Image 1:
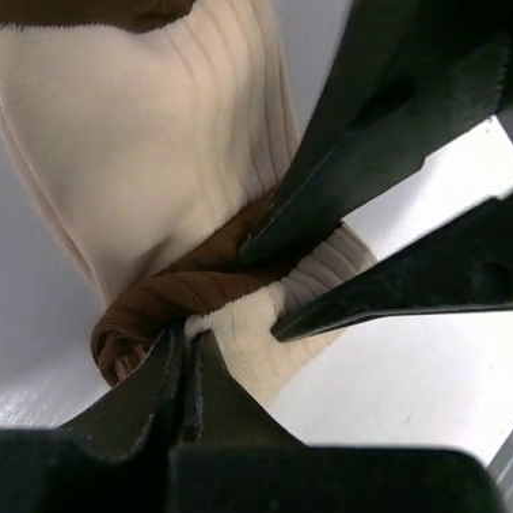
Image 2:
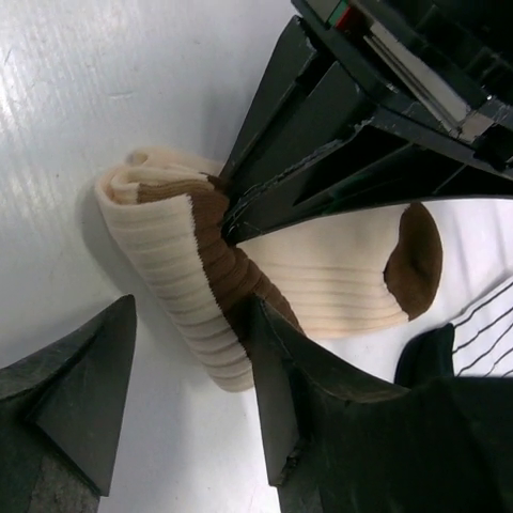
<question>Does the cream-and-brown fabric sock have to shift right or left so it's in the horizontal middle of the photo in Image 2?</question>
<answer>left</answer>
